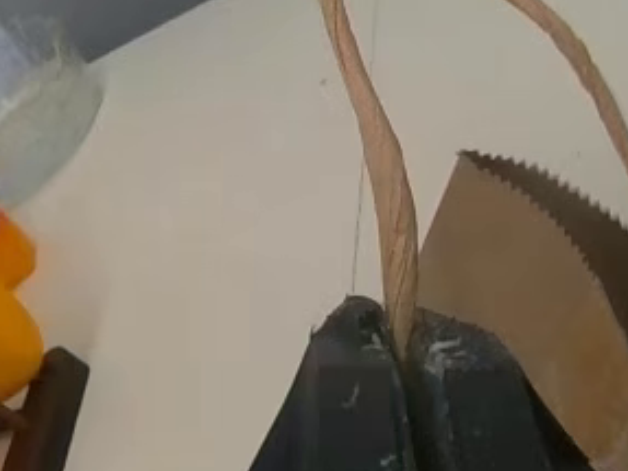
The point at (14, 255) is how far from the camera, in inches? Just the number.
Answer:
21.9
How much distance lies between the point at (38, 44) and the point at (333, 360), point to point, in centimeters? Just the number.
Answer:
66.4
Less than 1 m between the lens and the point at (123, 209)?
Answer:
yes
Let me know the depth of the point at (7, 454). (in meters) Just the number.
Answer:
0.420
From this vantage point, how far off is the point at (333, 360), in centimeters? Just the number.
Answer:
7.7
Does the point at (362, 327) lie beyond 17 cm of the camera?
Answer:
no
